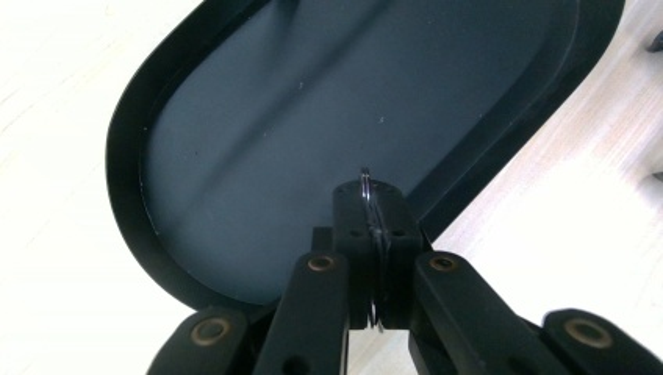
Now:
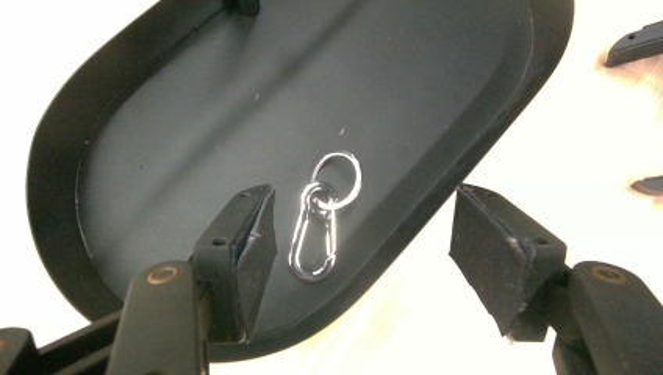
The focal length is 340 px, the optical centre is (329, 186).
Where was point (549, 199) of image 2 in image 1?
[573, 187]
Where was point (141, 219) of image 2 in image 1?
[198, 201]
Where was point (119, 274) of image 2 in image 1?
[182, 249]
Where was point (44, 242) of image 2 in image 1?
[125, 226]
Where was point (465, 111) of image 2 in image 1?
[500, 100]
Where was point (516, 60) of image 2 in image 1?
[557, 46]
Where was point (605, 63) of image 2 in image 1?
[649, 48]
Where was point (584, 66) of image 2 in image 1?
[626, 52]
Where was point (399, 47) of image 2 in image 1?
[440, 32]
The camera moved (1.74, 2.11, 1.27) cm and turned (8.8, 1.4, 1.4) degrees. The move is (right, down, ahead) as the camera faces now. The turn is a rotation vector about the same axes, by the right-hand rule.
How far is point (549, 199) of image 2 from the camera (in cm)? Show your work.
In image 1: (573, 187)
Lens distortion: small
With the camera's turn undone = (573, 187) rotated by (-8.8, -1.4, -1.4) degrees = (564, 233)
Shift in y = 233 − 199 = 34 px
Pixels from centre = 233 − 186 = 47 px
Depth = (focal length × move down − pixels from centre × move ahead) ÷ shift = (340 × 2.11 − 47 × 1.27) ÷ 34 = (717.4 − 59.69) ÷ 34 = 657.71 ÷ 34 = 19.3 cm
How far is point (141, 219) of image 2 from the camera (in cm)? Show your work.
In image 1: (198, 201)
Lens distortion: small
With the camera's turn undone = (198, 201) rotated by (-8.8, -1.4, -1.4) degrees = (187, 258)
Shift in x = 187 − 141 = 46 px
Pixels from centre = 187 − 329 = -142 px
Depth = (focal length × move right − pixels from centre × move ahead) ÷ shift = (340 × 1.74 − (-142) × 1.27) ÷ 46 = (591.6 − (-180.34)) ÷ 46 = 771.94 ÷ 46 = 16.8 cm
